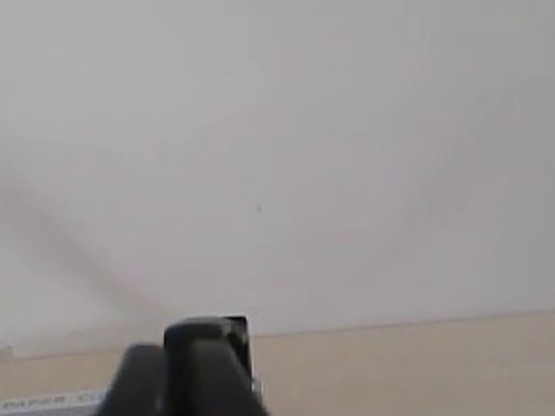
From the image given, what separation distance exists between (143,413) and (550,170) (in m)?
0.597

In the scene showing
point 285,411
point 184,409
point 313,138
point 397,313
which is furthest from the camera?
point 397,313

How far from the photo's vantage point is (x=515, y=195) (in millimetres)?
664

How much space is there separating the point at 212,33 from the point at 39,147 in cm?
14.7

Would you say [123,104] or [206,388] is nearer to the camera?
[206,388]

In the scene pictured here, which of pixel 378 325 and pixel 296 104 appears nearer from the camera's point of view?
pixel 296 104

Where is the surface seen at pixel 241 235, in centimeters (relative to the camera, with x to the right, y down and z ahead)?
(-2.6, 2.0, 67.1)

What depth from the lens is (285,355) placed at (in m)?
0.668

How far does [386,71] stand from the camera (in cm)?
63.0

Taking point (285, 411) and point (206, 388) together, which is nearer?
point (206, 388)

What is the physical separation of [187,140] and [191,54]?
0.060 m

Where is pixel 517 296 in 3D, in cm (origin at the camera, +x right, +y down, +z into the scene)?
(16.8, 6.2, 69.2)

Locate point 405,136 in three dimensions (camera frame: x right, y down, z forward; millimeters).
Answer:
(86, -49, 647)

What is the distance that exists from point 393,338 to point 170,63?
247 millimetres

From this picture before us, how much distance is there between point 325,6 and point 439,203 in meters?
0.159

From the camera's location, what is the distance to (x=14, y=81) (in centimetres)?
62.7

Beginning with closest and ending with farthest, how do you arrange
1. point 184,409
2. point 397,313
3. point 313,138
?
point 184,409, point 313,138, point 397,313

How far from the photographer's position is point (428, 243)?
0.676 meters

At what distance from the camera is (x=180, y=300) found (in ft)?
2.261

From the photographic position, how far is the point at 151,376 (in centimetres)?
10.4

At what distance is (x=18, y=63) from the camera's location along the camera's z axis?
623mm

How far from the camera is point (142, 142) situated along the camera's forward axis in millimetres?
645

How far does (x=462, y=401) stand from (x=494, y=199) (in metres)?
0.146
